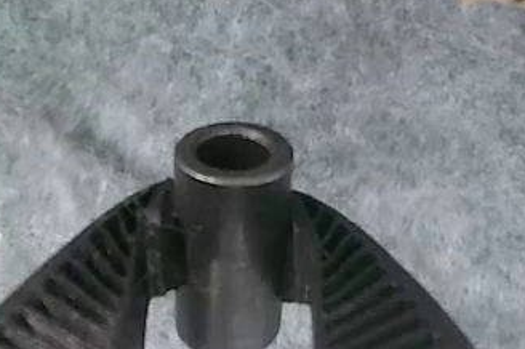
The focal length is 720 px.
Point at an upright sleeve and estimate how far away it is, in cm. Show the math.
Location: (229, 269)
Opposite edges: (144, 248), (313, 232)
Span in the image = sqrt((313 - 144)**2 + (248 - 232)**2) = 170 px
True span ~ 2.7 cm
Depth = focal length * true span / span in the image = 720 * 2.7 / 170 = 11.4 cm
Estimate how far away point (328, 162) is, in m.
0.149
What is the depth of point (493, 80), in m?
0.147
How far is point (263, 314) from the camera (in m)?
0.120
